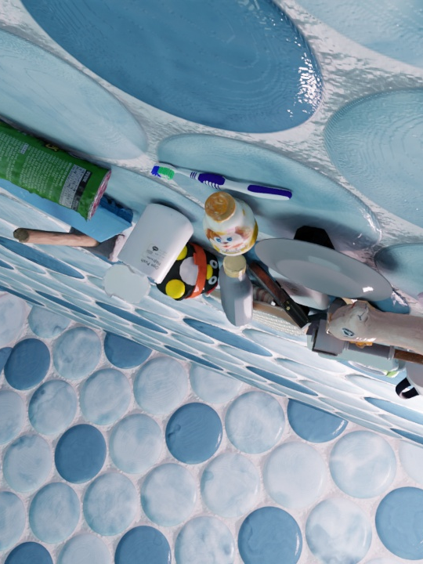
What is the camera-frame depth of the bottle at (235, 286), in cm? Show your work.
Opposite edges: (232, 255), (240, 326)
Real size parallel to the image plane ~ 11.4 cm
Size in the image = sqrt((240 - 232)**2 + (326 - 255)**2) = 71 px
Focal length ~ 720 px
Distance from the camera = focal length * real size / size in the image = 720 * 11.4 / 71 = 115.6 cm
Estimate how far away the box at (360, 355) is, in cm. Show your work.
Opposite edges: (307, 343), (403, 362)
Real size parallel to the image plane ~ 17.3 cm
Size in the image = sqrt((403 - 307)**2 + (362 - 343)**2) = 98 px
Distance from the camera = focal length * real size / size in the image = 720 * 17.3 / 98 = 127.1 cm
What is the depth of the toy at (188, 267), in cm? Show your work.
Opposite edges: (211, 252), (176, 300)
Real size parallel to the image plane ~ 9.6 cm
Size in the image = sqrt((211 - 176)**2 + (300 - 252)**2) = 59 px
Distance from the camera = focal length * real size / size in the image = 720 * 9.6 / 59 = 117.2 cm
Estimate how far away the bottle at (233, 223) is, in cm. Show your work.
Opposite edges: (226, 191), (226, 256)
Real size parallel to the image plane ~ 7.7 cm
Size in the image = 256 - 191 = 65 px
Distance from the camera = focal length * real size / size in the image = 720 * 7.7 / 65 = 85.3 cm
